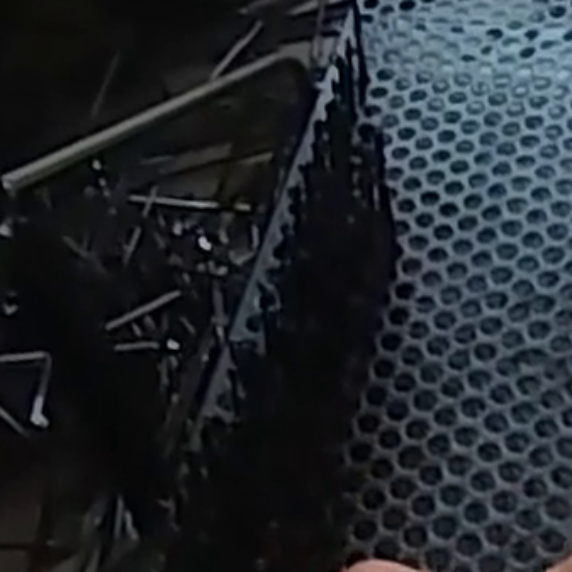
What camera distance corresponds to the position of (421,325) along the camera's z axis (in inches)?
19.91

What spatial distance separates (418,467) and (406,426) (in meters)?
0.017

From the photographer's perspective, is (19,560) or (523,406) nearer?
(523,406)

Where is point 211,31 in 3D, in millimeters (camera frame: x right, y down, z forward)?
(-43, -144, 754)

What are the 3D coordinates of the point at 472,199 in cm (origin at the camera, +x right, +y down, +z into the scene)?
(7.6, -3.5, 54.0)

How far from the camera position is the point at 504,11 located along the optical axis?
0.605m

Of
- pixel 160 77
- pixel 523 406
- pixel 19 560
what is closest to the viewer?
pixel 523 406

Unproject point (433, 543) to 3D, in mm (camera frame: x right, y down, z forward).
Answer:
(49, 85, 451)

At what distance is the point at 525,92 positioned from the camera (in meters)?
0.567

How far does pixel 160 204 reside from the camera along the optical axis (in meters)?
0.662

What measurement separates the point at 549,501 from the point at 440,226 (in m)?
0.129

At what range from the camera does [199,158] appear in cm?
68.4

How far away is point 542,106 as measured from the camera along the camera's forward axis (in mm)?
562

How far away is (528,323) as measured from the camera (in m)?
0.497

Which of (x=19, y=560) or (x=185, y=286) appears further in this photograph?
(x=185, y=286)

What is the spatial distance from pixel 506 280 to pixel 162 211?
0.687 feet

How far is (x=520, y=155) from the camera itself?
54.9 cm

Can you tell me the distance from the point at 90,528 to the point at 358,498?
0.503 ft

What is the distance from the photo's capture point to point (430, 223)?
0.536 metres

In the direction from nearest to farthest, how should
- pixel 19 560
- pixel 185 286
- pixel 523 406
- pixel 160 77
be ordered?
pixel 523 406 → pixel 19 560 → pixel 185 286 → pixel 160 77

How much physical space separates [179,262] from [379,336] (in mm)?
155

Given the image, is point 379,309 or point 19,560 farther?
point 19,560

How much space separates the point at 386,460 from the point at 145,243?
21.5cm
